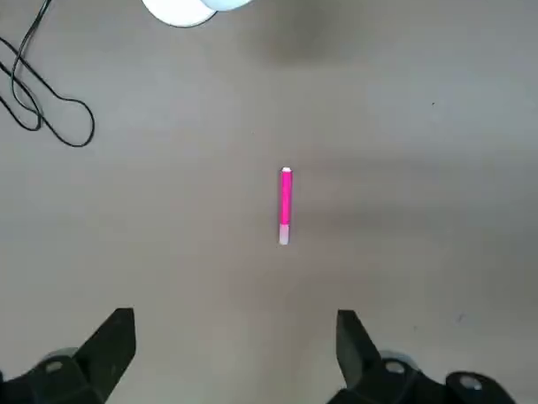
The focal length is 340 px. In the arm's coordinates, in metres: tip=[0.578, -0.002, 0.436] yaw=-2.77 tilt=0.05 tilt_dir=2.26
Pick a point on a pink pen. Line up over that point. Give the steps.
Pink pen: at (284, 205)
Where the gripper would land: (251, 187)
Offset right in the picture ~ 0.055 m
Offset up in the picture ~ -0.031 m
Picture right, in the arm's axes = (cos(yaw), sin(yaw)) = (cos(-2.77), sin(-2.77)) = (-0.932, -0.363)
Picture up, in the arm's axes = (-sin(yaw), cos(yaw)) = (0.363, -0.932)
Move = offset right * picture right + offset up * picture up = 0.055 * (-0.932, -0.363) + (-0.031) * (0.363, -0.932) = (-0.063, 0.009) m
Goal = tip + move = (0.578, -0.002) + (-0.063, 0.009) = (0.515, 0.007) m
Distance to move = sqrt((-0.063)**2 + 0.009**2) = 0.064 m
Already lined up (within 0.02 m)? 0.064 >= 0.02, so no
